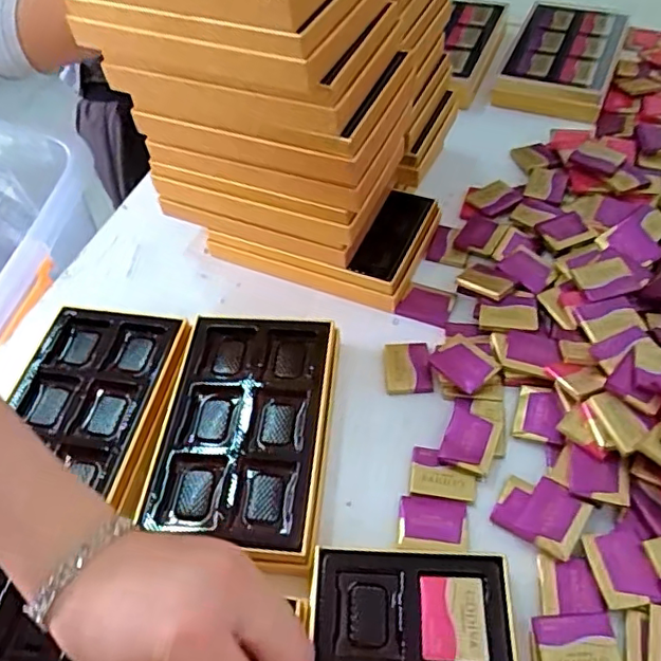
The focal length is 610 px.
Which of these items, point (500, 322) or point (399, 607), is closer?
point (399, 607)

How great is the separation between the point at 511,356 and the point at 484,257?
0.101 m

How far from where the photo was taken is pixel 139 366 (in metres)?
0.426

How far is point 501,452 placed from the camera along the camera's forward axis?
388 millimetres

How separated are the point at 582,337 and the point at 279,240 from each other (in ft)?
0.754

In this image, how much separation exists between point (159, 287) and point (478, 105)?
0.377 meters

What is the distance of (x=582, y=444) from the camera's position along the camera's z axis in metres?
0.372

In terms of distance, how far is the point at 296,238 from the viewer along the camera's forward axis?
457mm

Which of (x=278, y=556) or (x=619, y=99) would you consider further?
(x=619, y=99)

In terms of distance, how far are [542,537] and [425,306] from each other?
0.613 ft

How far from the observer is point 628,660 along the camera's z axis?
312 mm

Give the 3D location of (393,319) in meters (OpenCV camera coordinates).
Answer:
(0.048, -0.008, 0.464)

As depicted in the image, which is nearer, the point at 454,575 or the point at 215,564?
the point at 215,564

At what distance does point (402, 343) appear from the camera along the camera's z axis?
17.53 inches

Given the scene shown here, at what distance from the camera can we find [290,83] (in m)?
0.324

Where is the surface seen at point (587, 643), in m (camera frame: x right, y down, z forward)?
(0.130, 0.158, 0.314)

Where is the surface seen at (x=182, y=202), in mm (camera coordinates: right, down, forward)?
(-118, -102, 483)

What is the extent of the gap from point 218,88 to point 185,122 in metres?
0.049

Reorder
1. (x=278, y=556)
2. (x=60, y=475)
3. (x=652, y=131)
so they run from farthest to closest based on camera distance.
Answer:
(x=652, y=131) > (x=278, y=556) > (x=60, y=475)

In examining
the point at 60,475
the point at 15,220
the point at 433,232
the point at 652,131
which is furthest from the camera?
the point at 15,220

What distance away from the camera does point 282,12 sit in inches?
11.70

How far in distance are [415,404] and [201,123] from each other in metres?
0.236

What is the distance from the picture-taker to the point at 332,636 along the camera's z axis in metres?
0.312
